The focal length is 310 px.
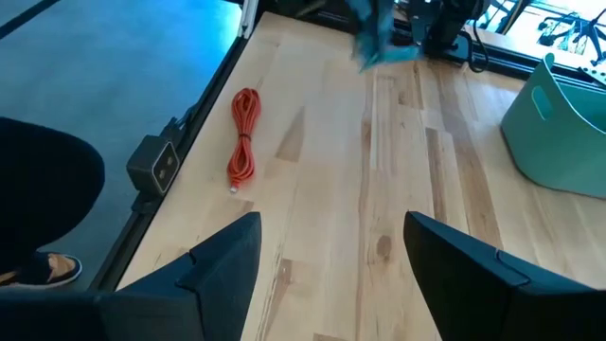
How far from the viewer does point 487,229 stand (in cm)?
39.0

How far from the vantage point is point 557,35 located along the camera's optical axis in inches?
98.14

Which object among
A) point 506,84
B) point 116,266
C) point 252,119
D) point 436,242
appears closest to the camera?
point 436,242

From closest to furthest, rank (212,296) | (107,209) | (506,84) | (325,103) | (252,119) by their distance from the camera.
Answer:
(212,296) → (252,119) → (325,103) → (506,84) → (107,209)

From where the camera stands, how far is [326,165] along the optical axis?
40.3 centimetres

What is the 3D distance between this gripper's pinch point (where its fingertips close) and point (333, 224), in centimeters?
24.9

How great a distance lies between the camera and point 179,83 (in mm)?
1540

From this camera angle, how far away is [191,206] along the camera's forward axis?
334 millimetres

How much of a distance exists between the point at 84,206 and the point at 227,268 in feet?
2.60

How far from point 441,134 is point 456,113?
72 mm

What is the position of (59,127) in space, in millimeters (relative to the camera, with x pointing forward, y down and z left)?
(1272, -180, 1055)

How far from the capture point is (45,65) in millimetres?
1464

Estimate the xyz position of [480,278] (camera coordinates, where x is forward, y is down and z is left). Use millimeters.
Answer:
(67, 24, -38)

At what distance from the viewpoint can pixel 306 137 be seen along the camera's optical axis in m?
0.42

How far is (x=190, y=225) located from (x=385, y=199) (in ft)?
0.76

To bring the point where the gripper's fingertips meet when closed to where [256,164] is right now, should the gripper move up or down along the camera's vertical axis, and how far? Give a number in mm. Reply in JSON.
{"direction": "up", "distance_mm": 26}

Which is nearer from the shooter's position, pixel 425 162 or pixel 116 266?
pixel 116 266

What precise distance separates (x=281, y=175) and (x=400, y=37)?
412mm

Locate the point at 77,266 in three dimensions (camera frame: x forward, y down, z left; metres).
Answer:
(0.941, 0.300, 0.724)

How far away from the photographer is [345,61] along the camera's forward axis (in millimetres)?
551

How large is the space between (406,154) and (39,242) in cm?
82.5

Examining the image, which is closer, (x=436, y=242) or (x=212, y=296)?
(x=212, y=296)

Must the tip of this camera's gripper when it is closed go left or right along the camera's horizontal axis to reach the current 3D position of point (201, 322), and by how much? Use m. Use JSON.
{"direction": "left", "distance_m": 0.031}

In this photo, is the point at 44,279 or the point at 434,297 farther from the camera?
the point at 44,279

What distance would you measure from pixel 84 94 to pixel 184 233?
147.7 cm

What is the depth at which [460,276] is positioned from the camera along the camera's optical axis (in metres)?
0.07

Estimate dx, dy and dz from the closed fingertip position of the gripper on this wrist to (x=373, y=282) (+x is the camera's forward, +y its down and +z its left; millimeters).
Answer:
(213, 100, -57)
